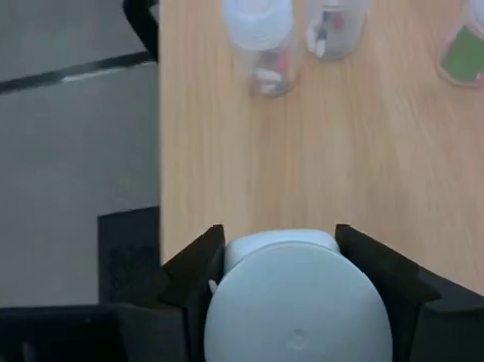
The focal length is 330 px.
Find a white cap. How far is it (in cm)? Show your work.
Pixel: (257, 19)
Edge pixels: (226, 25), (292, 25)
Apparent span = 292 - 226 = 66 px
True span ≈ 3.1 cm
Depth = focal length × true span / apparent span = 330 × 3.1 / 66 = 15.5 cm
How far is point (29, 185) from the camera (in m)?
1.385
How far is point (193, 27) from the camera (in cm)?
21.7
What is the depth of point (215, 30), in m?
0.214
